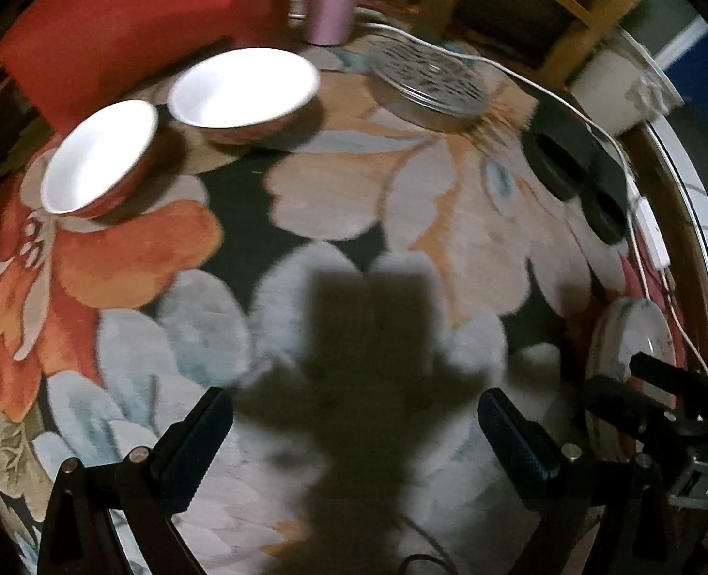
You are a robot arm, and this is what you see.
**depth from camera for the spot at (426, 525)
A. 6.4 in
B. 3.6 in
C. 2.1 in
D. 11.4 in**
A.

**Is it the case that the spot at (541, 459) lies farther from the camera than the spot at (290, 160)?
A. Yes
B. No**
B.

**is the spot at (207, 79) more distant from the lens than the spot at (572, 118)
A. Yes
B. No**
B.

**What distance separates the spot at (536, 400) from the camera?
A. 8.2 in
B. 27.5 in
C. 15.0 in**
A.

